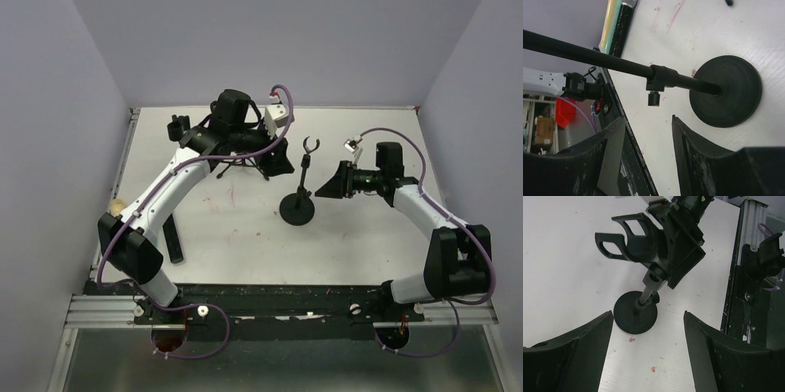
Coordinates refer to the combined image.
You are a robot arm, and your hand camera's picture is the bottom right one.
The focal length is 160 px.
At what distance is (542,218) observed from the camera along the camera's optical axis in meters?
0.452

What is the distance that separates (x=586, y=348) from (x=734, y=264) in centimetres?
55.0

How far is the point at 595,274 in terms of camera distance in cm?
43.8

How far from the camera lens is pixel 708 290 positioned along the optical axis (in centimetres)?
48.7

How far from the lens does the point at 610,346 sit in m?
0.399

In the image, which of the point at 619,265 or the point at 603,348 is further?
the point at 619,265

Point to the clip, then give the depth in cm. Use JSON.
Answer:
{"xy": [644, 249], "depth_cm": 14.2}

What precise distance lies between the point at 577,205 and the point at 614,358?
45.7cm

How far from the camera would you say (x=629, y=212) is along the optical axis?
0.507 m

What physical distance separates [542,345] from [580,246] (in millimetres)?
441

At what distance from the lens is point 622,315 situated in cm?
40.9

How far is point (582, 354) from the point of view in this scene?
0.287ft

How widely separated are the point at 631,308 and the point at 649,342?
100mm

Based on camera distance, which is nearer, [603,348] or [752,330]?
[603,348]

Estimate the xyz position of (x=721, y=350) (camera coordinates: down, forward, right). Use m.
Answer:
(0.024, 0.069, 0.029)

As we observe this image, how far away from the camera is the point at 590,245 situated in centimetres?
45.6

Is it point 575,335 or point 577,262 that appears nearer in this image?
point 575,335

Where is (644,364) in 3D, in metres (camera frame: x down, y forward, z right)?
(0.172, 0.403, -0.028)
